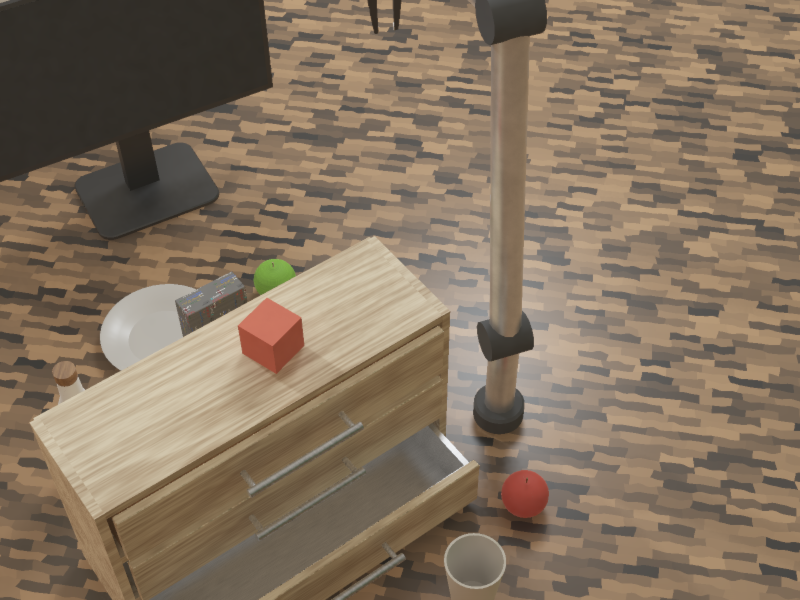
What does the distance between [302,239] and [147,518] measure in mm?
772

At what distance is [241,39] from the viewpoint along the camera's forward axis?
6.726 feet

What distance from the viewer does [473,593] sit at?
5.183 ft

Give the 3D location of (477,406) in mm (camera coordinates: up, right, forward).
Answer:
(-157, 114, 1835)

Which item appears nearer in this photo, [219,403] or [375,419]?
[219,403]

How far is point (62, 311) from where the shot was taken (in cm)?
200.6

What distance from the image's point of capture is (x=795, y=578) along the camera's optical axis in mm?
1688

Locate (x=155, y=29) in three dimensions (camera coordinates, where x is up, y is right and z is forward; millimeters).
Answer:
(425, -384, 1953)

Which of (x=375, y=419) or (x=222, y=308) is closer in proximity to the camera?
(x=375, y=419)

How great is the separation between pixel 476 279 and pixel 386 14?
2.395 ft

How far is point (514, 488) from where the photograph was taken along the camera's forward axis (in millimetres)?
1717

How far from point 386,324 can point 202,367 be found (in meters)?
0.235

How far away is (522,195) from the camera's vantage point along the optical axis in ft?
5.040

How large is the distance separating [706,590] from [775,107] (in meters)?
1.025

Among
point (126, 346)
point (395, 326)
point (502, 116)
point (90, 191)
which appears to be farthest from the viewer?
point (90, 191)

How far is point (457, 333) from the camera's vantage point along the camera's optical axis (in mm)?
1970

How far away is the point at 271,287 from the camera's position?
1974mm
